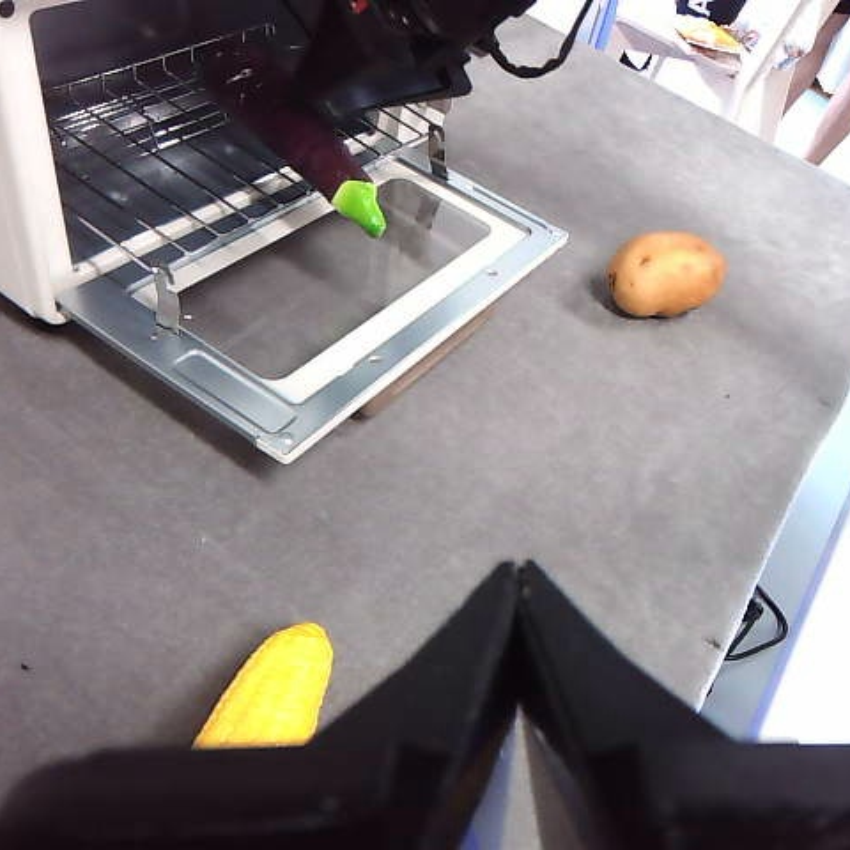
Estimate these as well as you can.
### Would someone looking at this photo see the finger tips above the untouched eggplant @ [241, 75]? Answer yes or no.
No.

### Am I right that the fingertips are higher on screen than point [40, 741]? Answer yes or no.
Yes.

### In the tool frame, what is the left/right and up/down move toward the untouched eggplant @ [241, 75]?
Left by 15.6 cm, up by 9.7 cm.

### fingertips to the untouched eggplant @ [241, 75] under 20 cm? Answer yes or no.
No.

